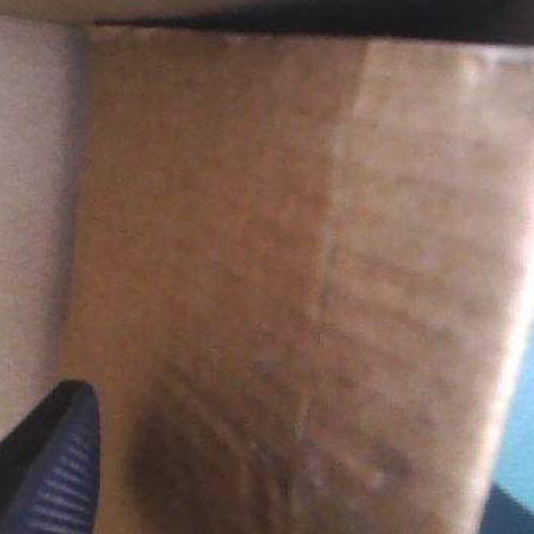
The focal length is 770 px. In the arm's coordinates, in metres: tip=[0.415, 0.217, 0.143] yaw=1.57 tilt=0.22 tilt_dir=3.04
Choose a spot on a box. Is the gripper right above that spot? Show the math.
Box: at (328, 130)
Spot straight below the gripper: (225, 438)
Offset right in the image ≈ 0.009 m
Offset up in the image ≈ 0.049 m
Image right, in the arm's axes = (cos(yaw), sin(yaw)) = (cos(1.57), sin(1.57)) = (0.001, 1.000)
Image up, in the arm's axes = (-sin(yaw), cos(yaw)) = (-1.000, 0.001)
Move = offset right × image right + offset up × image up = 0.009 × (0.001, 1.000) + 0.049 × (-1.000, 0.001) = (-0.049, 0.009) m
New position = tip + move = (0.415, 0.217) + (-0.049, 0.009) = (0.366, 0.226) m
Length of the move = √((-0.049)² + 0.009²) = 0.050 m
Lined up (within 0.02 m)? 0.050 ≥ 0.02, so no
